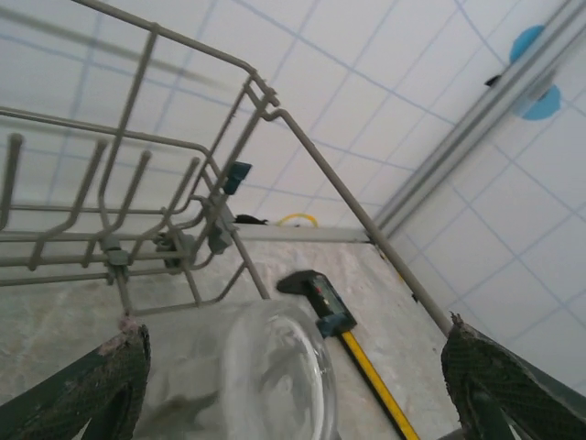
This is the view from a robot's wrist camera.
the dish rack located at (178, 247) offset left or right of the gripper = 8.7 cm to the left.
jaw tips to the dish rack forward along the gripper's axis = 15.8 cm.
